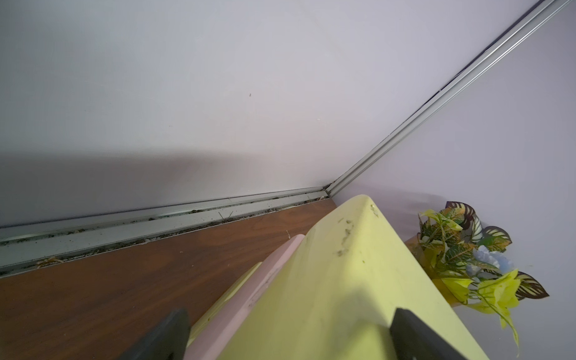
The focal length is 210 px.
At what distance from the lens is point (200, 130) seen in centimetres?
23.4

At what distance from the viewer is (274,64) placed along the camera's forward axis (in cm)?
21.6

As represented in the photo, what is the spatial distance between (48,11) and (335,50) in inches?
8.96

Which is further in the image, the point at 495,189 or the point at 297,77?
the point at 495,189

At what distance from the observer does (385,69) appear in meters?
0.33

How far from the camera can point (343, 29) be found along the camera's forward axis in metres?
0.23

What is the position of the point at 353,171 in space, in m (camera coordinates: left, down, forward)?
(-0.215, -0.022, 0.702)

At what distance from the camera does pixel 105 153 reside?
0.19m

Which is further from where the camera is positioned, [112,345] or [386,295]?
[112,345]

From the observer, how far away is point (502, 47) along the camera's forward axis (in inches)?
19.17

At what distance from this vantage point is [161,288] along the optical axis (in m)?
0.24

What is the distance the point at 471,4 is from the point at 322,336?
0.45m

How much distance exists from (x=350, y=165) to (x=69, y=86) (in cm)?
64.3

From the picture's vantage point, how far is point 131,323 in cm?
20.6

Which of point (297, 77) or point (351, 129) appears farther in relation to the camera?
point (351, 129)

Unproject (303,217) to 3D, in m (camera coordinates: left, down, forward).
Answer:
(-0.038, 0.091, 0.521)

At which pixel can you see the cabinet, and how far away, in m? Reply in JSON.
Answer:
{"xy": [341, 283], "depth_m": 0.091}

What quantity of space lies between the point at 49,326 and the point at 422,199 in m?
0.73
